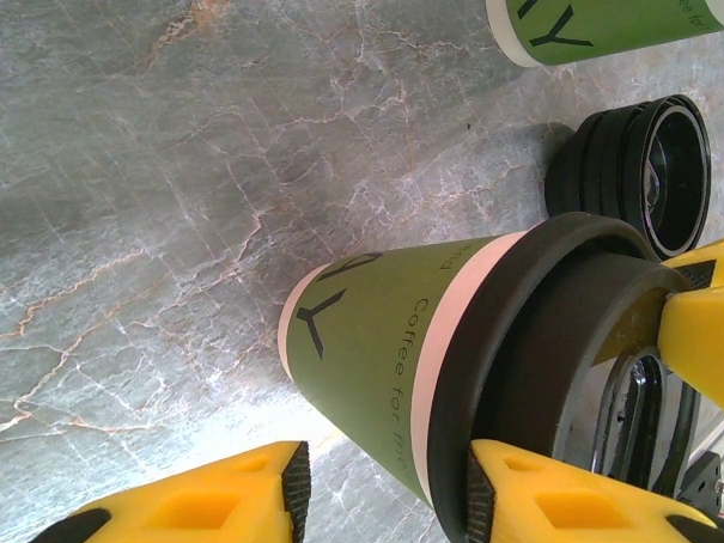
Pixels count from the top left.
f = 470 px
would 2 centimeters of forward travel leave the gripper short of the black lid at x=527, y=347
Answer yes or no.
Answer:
no
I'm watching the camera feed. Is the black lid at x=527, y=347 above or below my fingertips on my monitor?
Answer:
above
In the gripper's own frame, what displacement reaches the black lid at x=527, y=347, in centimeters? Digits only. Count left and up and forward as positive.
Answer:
[-2.8, 2.2, 0.8]
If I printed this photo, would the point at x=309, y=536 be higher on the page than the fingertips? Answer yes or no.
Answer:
no
